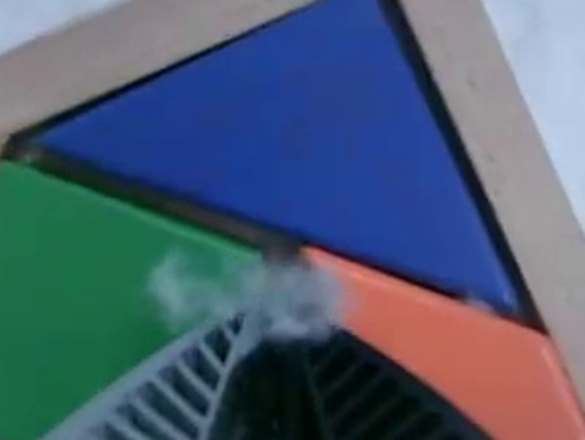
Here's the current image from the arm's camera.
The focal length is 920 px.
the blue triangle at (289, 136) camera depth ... 106 millimeters
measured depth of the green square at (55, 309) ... 108 millimeters
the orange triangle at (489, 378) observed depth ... 111 millimeters
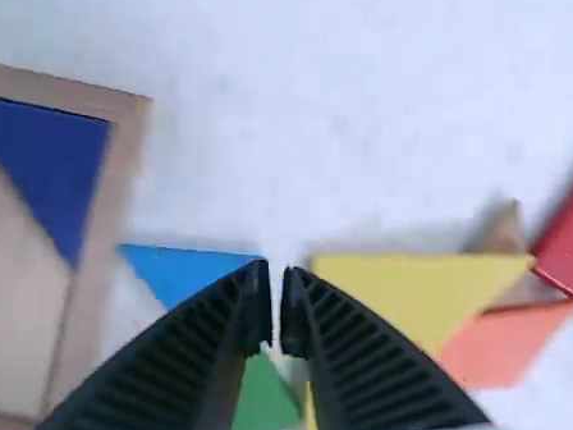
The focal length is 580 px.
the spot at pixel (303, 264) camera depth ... 195 millimeters
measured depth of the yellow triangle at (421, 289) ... 190 millimeters
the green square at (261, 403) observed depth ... 194 millimeters
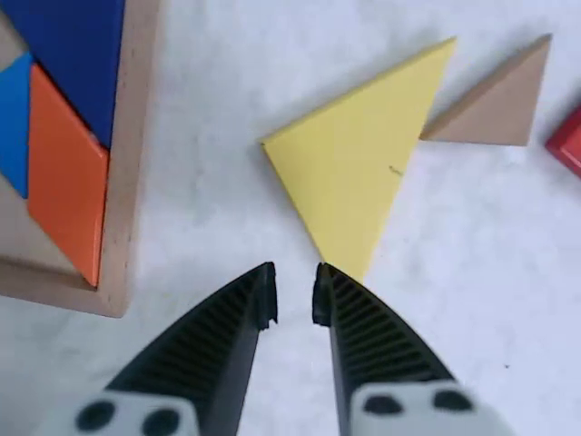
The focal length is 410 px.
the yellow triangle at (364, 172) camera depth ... 135 millimeters
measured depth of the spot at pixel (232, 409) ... 94 millimeters
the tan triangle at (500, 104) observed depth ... 126 millimeters
